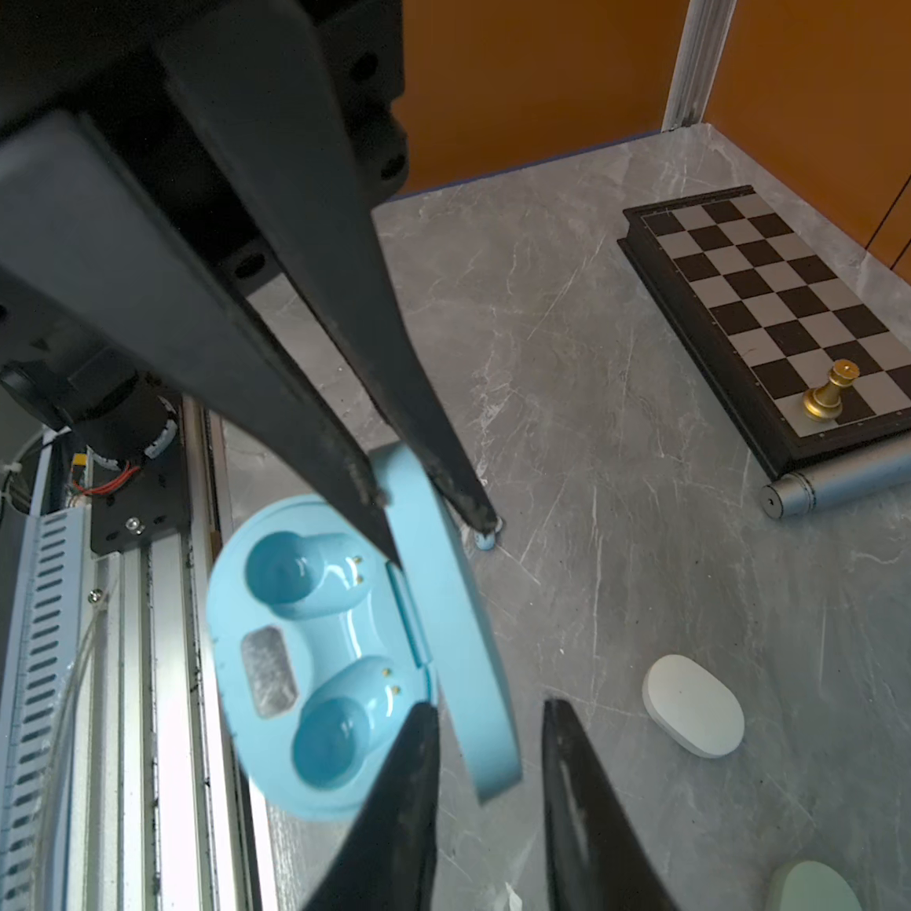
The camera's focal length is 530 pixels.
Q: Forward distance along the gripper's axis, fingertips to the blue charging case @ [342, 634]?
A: 1.7 cm
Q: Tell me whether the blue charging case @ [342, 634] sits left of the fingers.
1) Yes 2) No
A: 1
